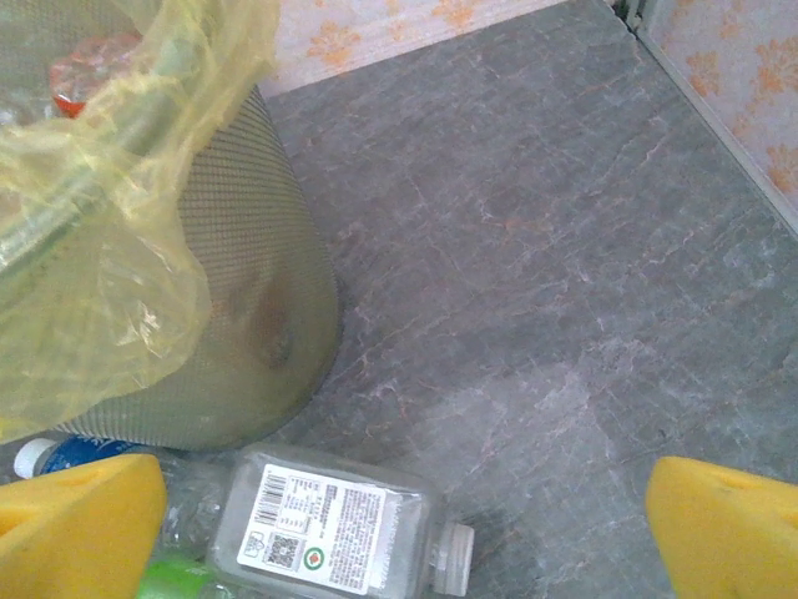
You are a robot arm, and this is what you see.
Listing them right to left as the camera sees them, which should I name first, the blue-labelled bottle at (50,456) or the white-labelled bottle at (326,525)?
the white-labelled bottle
If I stand where the camera is, which way do I move my hand to go from the blue-labelled bottle at (50,456) to the white-labelled bottle at (326,525), left or right?
right
If the bin at (238,313) had to be moved to sit on the centre marker, should it go left or right?
right
